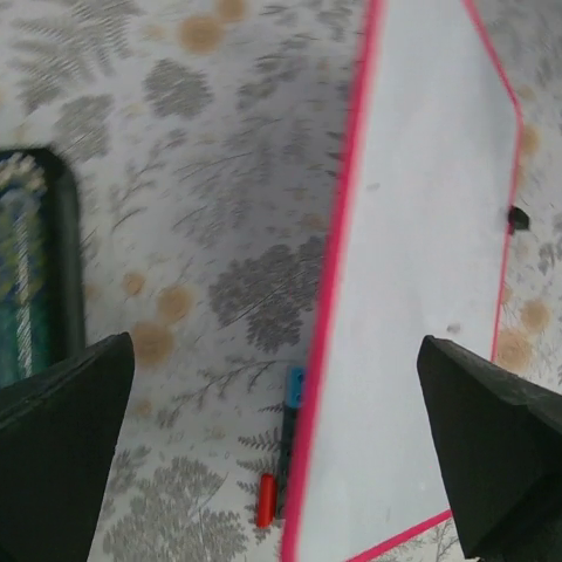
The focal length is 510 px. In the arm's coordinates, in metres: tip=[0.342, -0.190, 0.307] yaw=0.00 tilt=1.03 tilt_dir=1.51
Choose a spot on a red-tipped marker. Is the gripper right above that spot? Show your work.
Red-tipped marker: pixel (266, 491)
Spot straight below the gripper: (243, 359)
Error right in the picture ~ 0.021 m
Error up in the picture ~ -0.109 m
Picture right, in the arm's axes = (cos(yaw), sin(yaw)) = (cos(0.00), sin(0.00)) = (1.000, 0.000)
Picture up, in the arm's axes = (-sin(yaw), cos(yaw)) = (0.000, 1.000)
Move = error right * picture right + error up * picture up = 0.021 * (1.000, 0.000) + (-0.109) * (0.000, 1.000) = (0.021, -0.109) m
New position = tip + move = (0.342, -0.190) + (0.021, -0.109) = (0.363, -0.299) m
Length of the move = sqrt(0.021**2 + (-0.109)**2) = 0.111 m
Lined up (within 0.02 m)? 0.111 >= 0.02, so no
